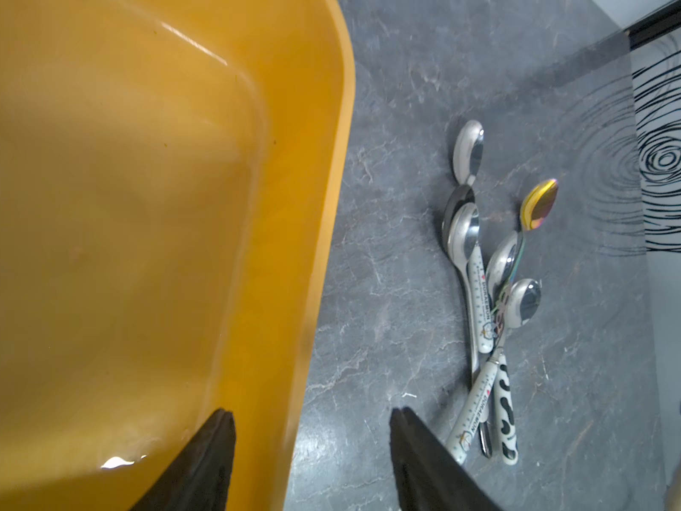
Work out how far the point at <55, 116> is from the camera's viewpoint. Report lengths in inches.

4.1

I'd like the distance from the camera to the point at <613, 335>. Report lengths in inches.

16.5

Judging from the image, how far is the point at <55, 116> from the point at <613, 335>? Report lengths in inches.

23.4

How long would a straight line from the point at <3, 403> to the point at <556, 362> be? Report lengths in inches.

16.9

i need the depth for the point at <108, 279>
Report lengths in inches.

4.4

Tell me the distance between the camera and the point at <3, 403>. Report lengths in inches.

3.6

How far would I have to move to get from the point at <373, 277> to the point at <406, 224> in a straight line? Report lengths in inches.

1.9

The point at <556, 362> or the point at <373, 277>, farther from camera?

point at <556, 362>

